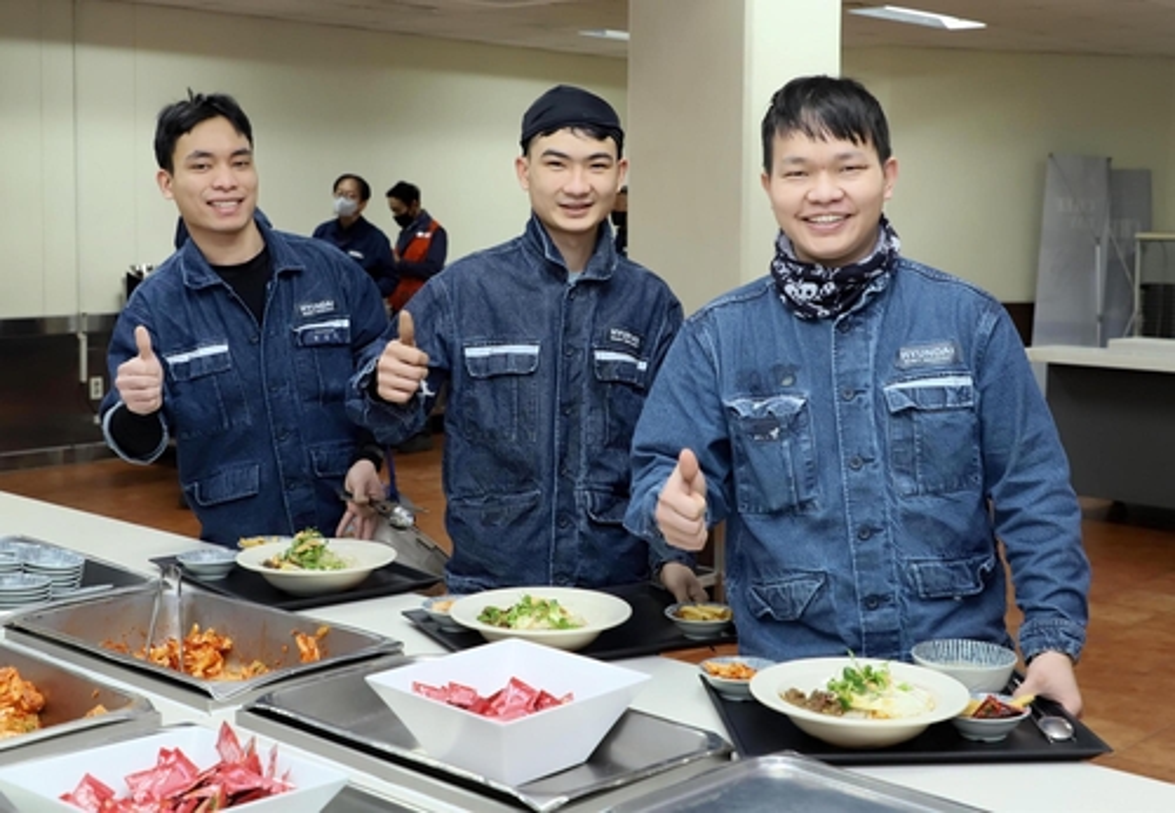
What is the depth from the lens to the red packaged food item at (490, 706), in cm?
177.8
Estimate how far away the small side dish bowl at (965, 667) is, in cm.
204.1
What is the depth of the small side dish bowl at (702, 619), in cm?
241.0
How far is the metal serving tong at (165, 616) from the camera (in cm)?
253.8
